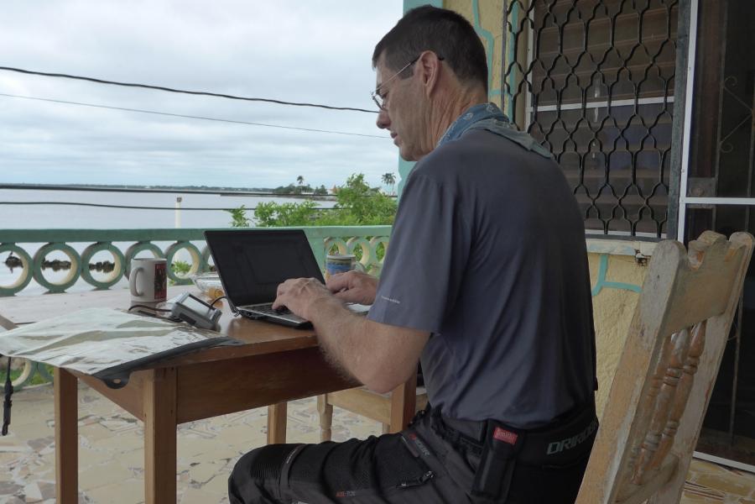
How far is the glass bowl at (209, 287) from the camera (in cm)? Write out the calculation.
Endpoints: (203, 273), (214, 299)
True size ~ 9.1 cm
Apparent size = sqrt((214 - 203)**2 + (299 - 273)**2) = 28 px
Focal length ~ 620 px
Depth = focal length * true size / apparent size = 620 * 9.1 / 28 = 201.5 cm
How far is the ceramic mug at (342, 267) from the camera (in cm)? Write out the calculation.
Endpoints: (325, 266), (364, 266)
True size ~ 12.3 cm
Apparent size = 364 - 325 = 39 px
Depth = focal length * true size / apparent size = 620 * 12.3 / 39 = 195.5 cm
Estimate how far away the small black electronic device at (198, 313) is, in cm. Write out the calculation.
Endpoints: (173, 302), (218, 322)
True size ~ 11.9 cm
Apparent size = sqrt((218 - 173)**2 + (322 - 302)**2) = 49 px
Depth = focal length * true size / apparent size = 620 * 11.9 / 49 = 150.6 cm
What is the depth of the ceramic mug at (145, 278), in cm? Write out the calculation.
Endpoints: (148, 258), (148, 304)
True size ~ 13.4 cm
Apparent size = 304 - 258 = 46 px
Depth = focal length * true size / apparent size = 620 * 13.4 / 46 = 180.6 cm
